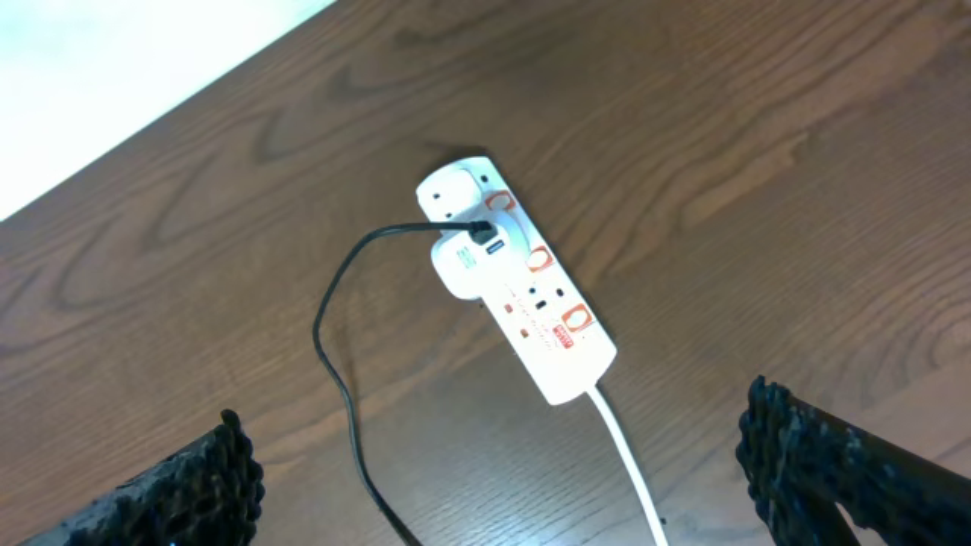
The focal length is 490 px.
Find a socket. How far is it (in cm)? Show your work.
Pixel: (501, 267)
Endpoints: (434, 172), (583, 392)
Size in the image = sqrt((583 - 434)^2 + (392 - 172)^2) = 266 px
True size: about 20.8 cm
Depth = focal length * true size / size in the image = 490 * 20.8 / 266 = 38.3 cm
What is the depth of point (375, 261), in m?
0.43
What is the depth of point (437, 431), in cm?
40.1
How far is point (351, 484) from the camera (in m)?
0.41
